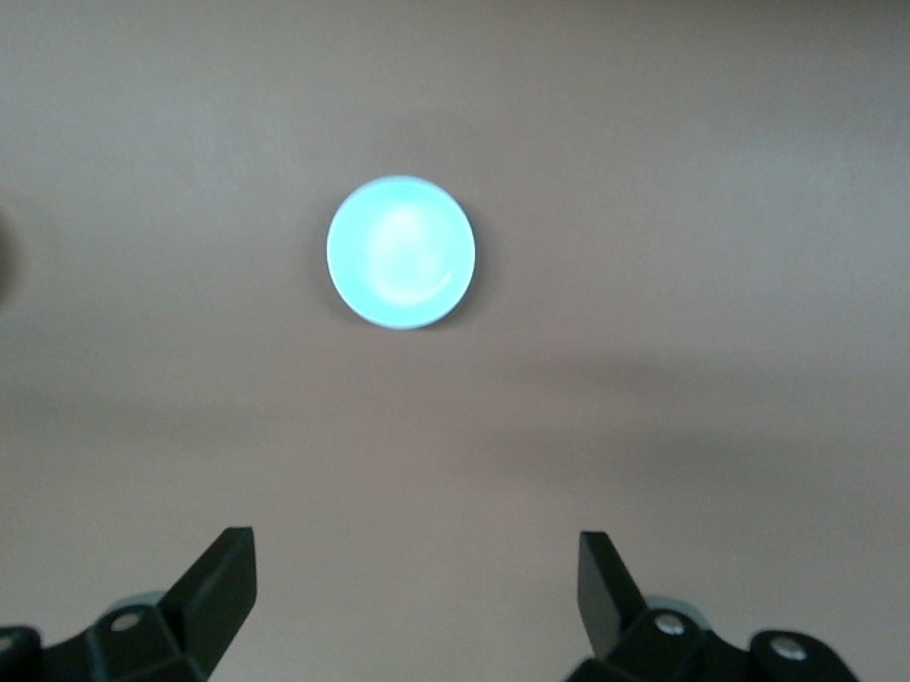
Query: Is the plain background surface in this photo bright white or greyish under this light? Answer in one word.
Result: Greyish
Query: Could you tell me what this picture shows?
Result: A round, pale turquoise object that looks like a bowl or dish sits on a plain grey surface, with two black gripper fingers reaching in from the bottom corners.
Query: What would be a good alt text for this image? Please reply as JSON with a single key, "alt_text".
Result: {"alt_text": "Black gripper fingers below a round turquoise dish-like object on a plain grey surface"}
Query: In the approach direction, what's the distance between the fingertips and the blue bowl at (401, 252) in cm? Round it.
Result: 33
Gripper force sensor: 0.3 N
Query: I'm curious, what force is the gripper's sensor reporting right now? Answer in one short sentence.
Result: The gripper force sensor reads 0.3 N.
